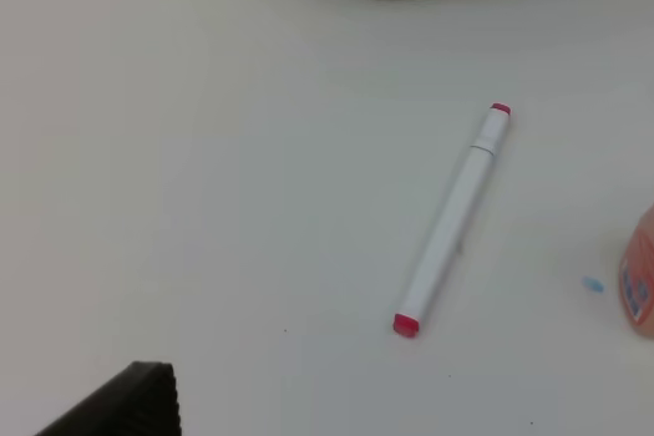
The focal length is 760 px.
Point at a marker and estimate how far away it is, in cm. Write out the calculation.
Position in the image: (454, 221)
Endpoints: (438, 214), (466, 226)
Apparent size = sqrt((466 - 438)^2 + (226 - 214)^2) = 30 px
True size ≈ 1.6 cm
Distance from the camera = focal length * true size / apparent size = 760 * 1.6 / 30 = 40.5 cm
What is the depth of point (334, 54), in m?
0.474
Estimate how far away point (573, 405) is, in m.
0.348
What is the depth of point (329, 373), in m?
0.357
